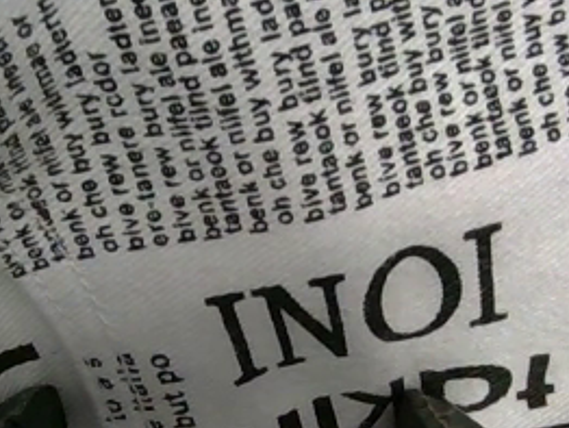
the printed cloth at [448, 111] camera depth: 0.13 meters
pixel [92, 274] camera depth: 0.13 meters
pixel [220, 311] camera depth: 0.13 meters
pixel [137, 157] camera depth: 0.12 meters
